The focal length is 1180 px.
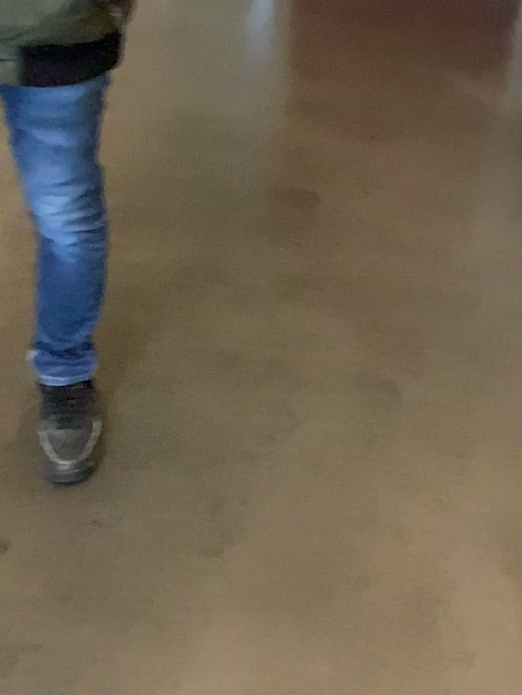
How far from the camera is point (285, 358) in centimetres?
238

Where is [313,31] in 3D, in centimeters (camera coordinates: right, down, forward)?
(17, -103, 377)

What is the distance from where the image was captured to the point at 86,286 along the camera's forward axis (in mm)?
2016

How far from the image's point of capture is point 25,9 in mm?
1489

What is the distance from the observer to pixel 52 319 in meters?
2.06

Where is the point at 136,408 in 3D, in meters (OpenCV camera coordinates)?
(-0.23, 0.11, 2.24)

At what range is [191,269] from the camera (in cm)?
261

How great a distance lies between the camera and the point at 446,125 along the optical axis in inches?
128

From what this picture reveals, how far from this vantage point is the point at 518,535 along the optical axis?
6.61 ft

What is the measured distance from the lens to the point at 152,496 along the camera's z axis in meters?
2.05

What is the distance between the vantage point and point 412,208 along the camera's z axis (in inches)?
113

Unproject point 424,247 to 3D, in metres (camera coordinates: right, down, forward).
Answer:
(0.38, -0.23, 2.73)
